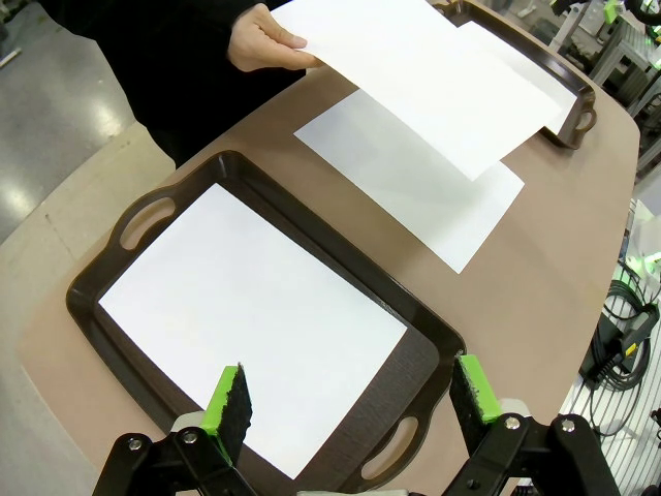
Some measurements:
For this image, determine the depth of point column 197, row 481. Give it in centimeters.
8 cm.
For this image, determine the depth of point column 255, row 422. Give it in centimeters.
36 cm.
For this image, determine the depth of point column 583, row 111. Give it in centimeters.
63 cm.
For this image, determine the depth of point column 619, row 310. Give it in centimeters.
63 cm.
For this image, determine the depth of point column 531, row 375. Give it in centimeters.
41 cm.
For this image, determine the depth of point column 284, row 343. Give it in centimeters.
39 cm.
